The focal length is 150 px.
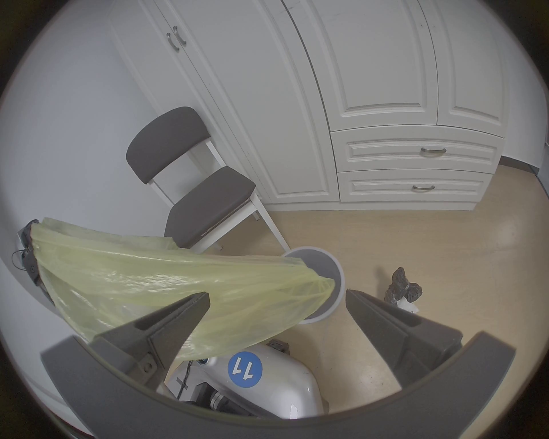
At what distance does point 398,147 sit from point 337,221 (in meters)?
0.45

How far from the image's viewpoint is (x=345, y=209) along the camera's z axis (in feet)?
2.53

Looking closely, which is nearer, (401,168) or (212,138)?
(401,168)

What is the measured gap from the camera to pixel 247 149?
2.144 feet

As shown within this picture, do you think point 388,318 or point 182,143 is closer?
point 388,318

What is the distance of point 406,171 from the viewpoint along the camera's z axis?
1.531 ft

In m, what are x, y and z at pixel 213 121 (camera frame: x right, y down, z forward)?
(-0.279, -0.445, 0.569)

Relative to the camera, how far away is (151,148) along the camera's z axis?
1.599 feet

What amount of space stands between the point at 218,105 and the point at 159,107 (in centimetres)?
39.1

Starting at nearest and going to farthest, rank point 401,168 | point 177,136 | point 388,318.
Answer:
point 388,318
point 401,168
point 177,136

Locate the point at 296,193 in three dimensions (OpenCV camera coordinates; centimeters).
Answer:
(11.5, -14.2, 79.1)

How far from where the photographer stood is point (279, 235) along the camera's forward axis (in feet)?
2.06

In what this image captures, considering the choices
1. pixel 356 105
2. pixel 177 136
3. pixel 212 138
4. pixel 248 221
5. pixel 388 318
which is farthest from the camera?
pixel 248 221

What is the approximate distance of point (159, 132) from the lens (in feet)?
1.57

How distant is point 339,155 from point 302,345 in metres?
0.75

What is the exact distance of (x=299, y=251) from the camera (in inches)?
18.40

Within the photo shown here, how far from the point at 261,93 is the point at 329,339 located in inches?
36.26

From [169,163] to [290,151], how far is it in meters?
0.55

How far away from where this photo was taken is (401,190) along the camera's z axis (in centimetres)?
54.1

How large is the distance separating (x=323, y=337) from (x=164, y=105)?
1269 millimetres

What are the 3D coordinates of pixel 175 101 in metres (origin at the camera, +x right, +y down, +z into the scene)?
(-0.474, -0.566, 0.501)

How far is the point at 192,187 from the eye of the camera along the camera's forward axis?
104.6 centimetres

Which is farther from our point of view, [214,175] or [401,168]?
[214,175]
